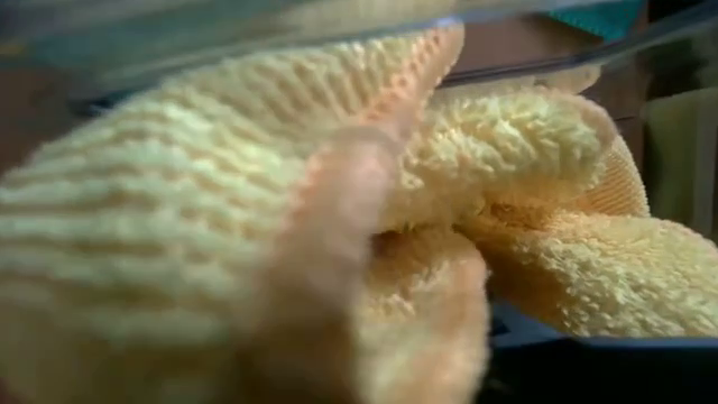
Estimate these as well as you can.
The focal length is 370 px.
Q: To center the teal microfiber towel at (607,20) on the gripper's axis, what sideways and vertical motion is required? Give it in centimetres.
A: right: 6.6 and up: 7.0
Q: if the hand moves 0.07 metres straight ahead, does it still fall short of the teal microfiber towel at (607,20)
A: No
